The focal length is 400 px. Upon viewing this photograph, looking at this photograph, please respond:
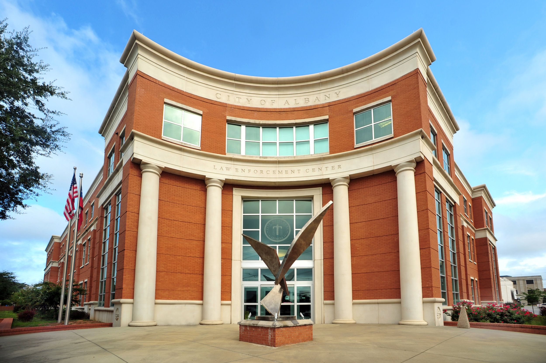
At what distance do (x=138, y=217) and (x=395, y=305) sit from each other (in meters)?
12.7

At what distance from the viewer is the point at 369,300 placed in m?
19.0

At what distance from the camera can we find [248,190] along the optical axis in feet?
73.3

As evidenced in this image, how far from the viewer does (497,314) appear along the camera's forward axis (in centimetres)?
1655

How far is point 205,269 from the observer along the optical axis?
65.0 feet

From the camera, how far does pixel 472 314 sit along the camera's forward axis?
17141mm

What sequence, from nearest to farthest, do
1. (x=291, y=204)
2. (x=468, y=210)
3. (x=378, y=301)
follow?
1. (x=378, y=301)
2. (x=291, y=204)
3. (x=468, y=210)

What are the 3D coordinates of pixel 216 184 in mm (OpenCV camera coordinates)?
(-3028, 169, 21125)

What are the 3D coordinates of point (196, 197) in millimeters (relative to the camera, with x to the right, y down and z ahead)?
(-4063, 831, 21047)

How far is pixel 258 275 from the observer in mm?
21172

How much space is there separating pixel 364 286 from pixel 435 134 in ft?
33.3

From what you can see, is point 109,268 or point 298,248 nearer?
point 298,248

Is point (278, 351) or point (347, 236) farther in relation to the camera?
point (347, 236)

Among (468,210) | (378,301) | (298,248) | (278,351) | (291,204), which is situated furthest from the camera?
(468,210)

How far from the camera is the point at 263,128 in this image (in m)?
23.3

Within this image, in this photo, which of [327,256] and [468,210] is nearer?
[327,256]

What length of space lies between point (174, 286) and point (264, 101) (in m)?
11.5

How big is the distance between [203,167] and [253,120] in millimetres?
4234

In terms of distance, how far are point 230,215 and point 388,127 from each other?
962 centimetres

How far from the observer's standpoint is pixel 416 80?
64.8ft

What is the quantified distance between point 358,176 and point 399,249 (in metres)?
4.43

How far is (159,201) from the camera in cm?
1977

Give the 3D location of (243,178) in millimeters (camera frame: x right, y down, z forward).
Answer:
(-1619, -137, 21625)
